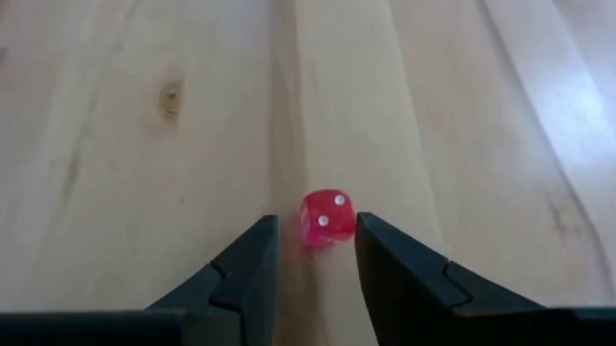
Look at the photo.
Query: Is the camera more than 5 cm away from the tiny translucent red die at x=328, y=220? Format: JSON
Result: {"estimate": true}
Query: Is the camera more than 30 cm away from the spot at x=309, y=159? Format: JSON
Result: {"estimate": false}
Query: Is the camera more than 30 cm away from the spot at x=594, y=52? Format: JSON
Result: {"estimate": false}
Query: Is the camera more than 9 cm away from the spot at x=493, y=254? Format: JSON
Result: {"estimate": true}
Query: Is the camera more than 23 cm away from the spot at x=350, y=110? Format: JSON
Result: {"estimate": false}
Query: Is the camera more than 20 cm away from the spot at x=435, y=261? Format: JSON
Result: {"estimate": false}
